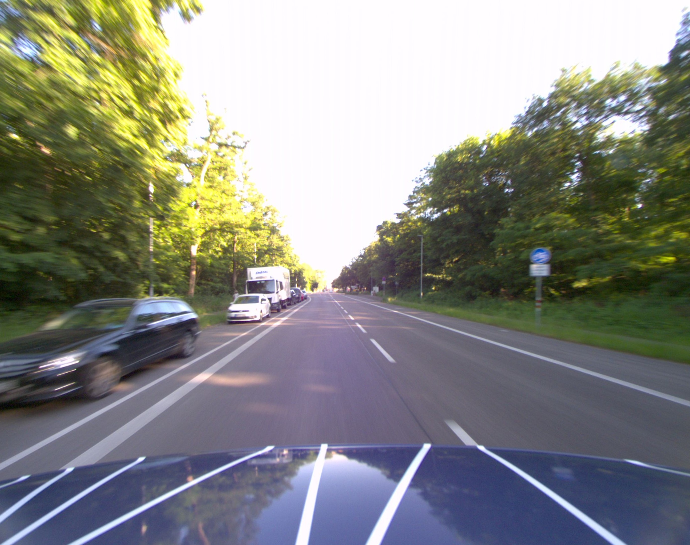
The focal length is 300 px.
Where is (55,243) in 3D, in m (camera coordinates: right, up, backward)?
(-9.93, 0.97, -9.84)

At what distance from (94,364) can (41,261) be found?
7945 millimetres

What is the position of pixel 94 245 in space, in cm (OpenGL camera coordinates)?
(-940, 98, -1083)

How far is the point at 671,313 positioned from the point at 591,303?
2.88 metres

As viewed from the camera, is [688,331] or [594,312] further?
[594,312]

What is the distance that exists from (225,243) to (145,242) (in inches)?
723

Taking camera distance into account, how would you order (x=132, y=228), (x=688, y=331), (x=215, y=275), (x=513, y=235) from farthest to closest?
1. (x=215, y=275)
2. (x=513, y=235)
3. (x=132, y=228)
4. (x=688, y=331)

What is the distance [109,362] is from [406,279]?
48.7m

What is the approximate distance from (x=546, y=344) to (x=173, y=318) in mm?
11192

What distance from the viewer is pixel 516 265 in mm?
21429

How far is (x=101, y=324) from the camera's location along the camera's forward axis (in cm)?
508

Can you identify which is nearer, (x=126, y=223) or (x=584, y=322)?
(x=126, y=223)

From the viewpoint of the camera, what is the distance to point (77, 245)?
12344mm

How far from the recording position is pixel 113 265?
42.3ft

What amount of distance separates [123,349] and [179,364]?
202 cm

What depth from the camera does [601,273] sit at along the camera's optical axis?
16.2 meters

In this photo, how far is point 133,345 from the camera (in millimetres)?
4986

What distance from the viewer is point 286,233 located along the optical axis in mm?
65095

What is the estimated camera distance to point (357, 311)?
2176 cm

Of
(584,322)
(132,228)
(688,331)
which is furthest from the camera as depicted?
(584,322)

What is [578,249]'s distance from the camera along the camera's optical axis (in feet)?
56.6

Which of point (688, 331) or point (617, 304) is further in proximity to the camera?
point (617, 304)

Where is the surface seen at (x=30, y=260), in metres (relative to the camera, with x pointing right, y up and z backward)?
(-9.81, 0.36, -8.85)
